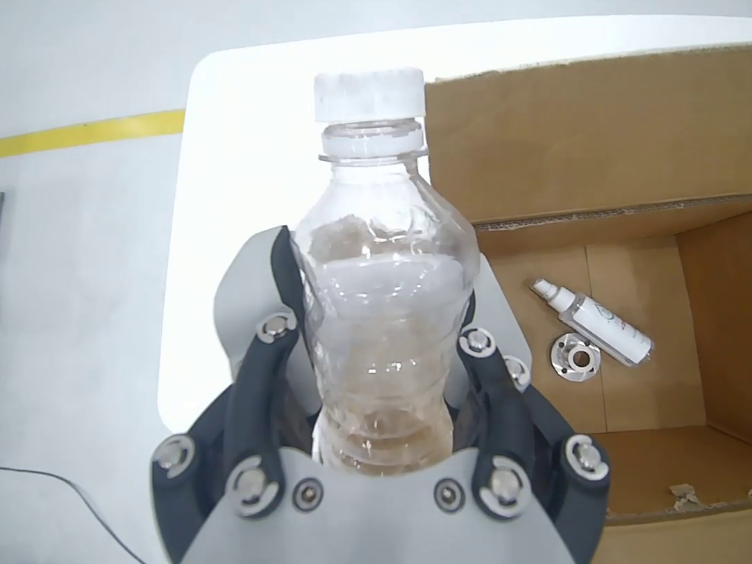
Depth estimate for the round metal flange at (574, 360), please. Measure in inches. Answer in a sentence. In this image, the depth of the round metal flange at (574, 360) is roughly 14.9 inches.
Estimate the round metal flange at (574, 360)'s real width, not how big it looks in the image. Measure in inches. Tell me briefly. The round metal flange at (574, 360) measures 2.2 inches across.
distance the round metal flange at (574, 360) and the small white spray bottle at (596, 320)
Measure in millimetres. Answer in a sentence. The round metal flange at (574, 360) and the small white spray bottle at (596, 320) are 56 millimetres apart.
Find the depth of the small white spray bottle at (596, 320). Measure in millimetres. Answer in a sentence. The small white spray bottle at (596, 320) lies at roughly 357 millimetres from the camera.
